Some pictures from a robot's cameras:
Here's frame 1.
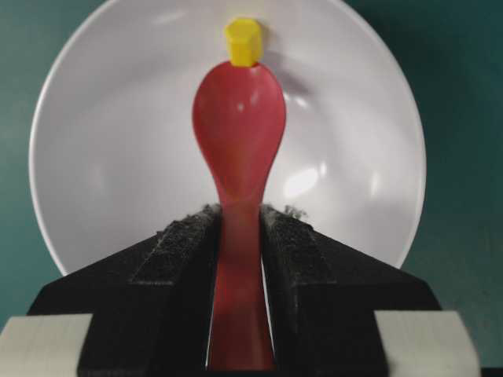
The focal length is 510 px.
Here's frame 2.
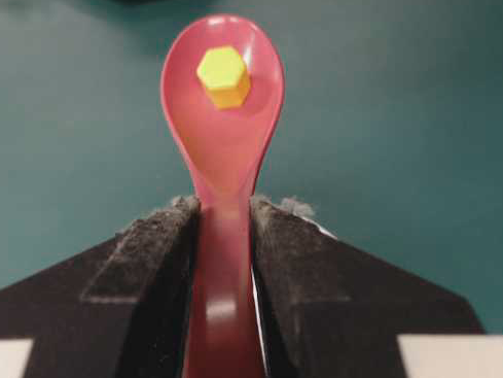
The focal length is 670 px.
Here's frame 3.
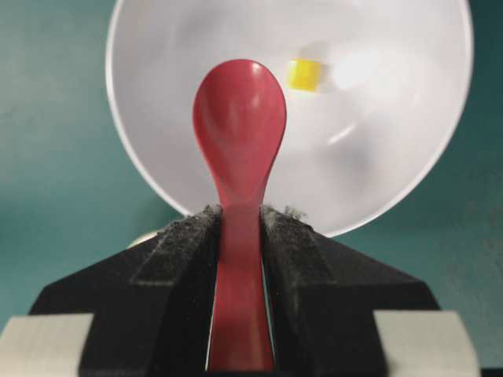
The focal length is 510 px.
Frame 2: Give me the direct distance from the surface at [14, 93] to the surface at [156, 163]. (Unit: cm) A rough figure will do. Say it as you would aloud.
fifteen centimetres
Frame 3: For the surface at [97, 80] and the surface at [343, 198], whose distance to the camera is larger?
the surface at [97, 80]
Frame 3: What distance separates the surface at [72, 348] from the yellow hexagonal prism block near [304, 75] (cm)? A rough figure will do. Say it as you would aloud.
nineteen centimetres
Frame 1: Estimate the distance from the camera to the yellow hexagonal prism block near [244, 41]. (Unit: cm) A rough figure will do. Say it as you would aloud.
nineteen centimetres
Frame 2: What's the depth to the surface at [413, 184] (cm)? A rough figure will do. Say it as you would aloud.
forty-four centimetres
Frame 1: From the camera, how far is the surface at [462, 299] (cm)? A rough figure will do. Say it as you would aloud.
twenty-six centimetres
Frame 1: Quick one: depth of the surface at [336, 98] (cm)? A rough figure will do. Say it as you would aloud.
twenty-one centimetres
